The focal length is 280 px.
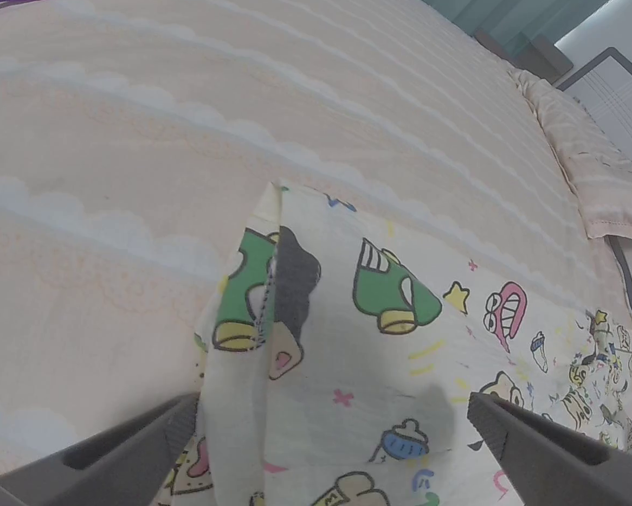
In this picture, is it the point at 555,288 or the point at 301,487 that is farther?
the point at 555,288

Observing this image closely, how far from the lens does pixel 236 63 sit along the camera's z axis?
0.17 meters

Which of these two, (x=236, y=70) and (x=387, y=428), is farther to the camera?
(x=236, y=70)

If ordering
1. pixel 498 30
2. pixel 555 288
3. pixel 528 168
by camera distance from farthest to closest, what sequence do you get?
pixel 498 30
pixel 528 168
pixel 555 288

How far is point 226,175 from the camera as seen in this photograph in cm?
12.8

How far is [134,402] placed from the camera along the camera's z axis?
0.258ft

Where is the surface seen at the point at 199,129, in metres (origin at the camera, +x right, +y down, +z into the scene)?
(-0.060, -0.063, 0.132)

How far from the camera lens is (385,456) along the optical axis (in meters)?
0.09

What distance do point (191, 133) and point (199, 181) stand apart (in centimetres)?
3.1

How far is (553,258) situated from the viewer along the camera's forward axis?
0.903ft

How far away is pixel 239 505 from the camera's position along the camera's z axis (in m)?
0.07

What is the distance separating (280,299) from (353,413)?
0.167 ft

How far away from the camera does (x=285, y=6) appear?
0.24 meters

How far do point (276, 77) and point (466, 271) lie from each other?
0.586 ft

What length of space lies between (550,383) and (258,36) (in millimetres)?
353

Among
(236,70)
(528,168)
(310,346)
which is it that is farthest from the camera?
(528,168)

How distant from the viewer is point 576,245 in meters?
0.35

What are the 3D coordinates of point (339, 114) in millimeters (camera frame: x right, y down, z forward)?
(15, -98, 187)

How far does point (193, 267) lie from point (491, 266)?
8.15 inches

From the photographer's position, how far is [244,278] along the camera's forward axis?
104 mm

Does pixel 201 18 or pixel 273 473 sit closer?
pixel 273 473

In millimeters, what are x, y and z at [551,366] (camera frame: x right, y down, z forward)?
(207, 99, 187)

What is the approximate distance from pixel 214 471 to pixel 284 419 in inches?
1.10
